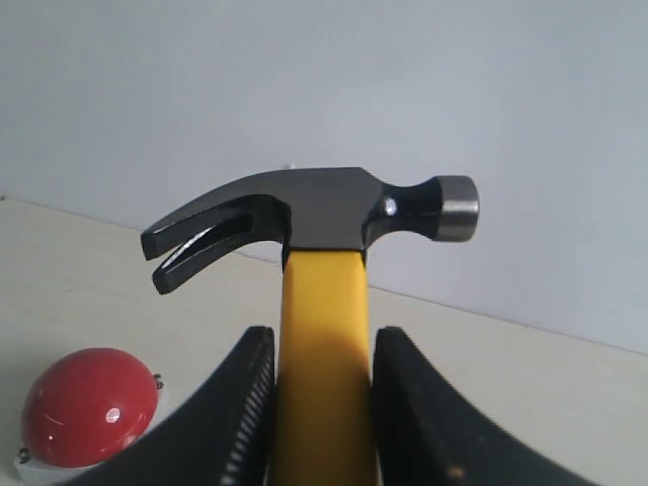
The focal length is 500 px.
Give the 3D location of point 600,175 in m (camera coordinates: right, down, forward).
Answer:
(0.217, -0.037, 0.393)

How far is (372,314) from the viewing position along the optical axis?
20.13 inches

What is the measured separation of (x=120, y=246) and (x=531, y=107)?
44.5 centimetres

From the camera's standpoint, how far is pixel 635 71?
342 mm

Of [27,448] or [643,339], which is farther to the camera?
[643,339]

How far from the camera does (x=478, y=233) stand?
46.2cm

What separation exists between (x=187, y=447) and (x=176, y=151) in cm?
47.6

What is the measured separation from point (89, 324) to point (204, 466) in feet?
1.537

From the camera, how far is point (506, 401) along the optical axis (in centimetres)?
43.5

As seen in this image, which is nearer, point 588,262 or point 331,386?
point 331,386

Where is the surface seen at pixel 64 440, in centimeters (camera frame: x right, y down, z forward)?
(-17.1, 14.4, 33.3)

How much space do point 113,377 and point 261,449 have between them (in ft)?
1.002

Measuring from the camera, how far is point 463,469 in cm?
6.4

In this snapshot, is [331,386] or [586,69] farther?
[586,69]

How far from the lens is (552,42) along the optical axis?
352mm

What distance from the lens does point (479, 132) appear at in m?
0.405

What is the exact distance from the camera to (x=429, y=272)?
0.507 meters

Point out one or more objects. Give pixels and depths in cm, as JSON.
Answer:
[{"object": "red button", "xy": [89, 417], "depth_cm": 33.9}, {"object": "hammer", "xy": [322, 305], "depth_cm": 10.4}]
